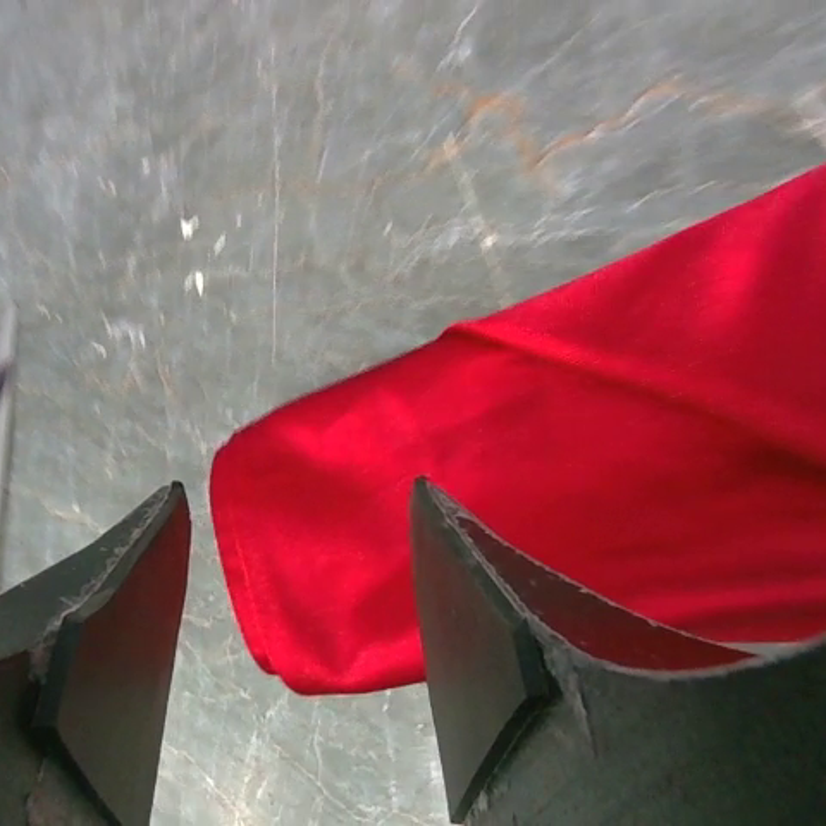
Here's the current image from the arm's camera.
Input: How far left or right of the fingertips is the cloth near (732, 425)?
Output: 3.3 in right
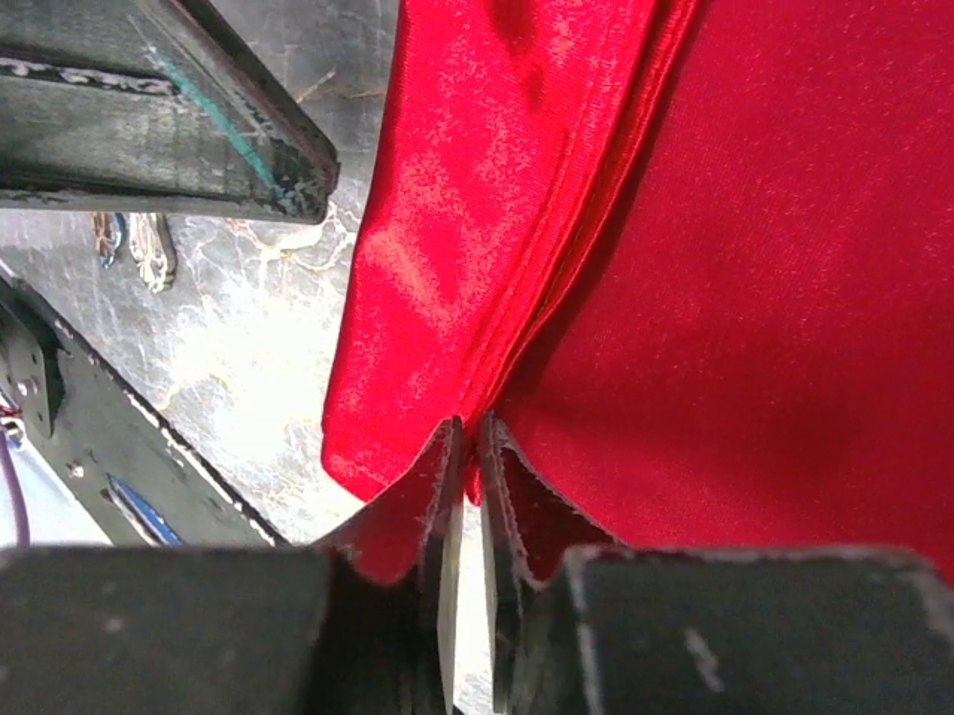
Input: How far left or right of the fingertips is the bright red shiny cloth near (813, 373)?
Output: 2.4 in right
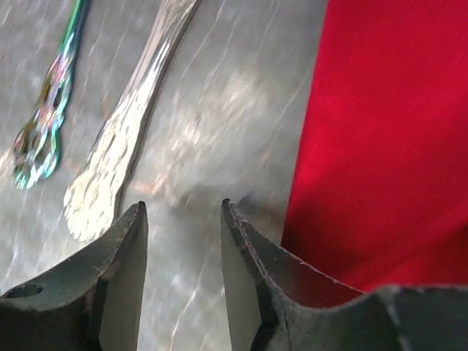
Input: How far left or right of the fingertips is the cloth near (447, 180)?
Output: 2.8 in right
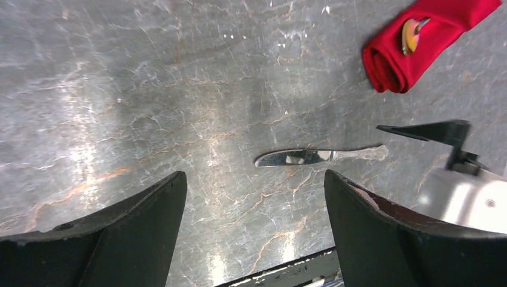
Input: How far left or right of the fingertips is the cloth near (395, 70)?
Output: 6.9 in right
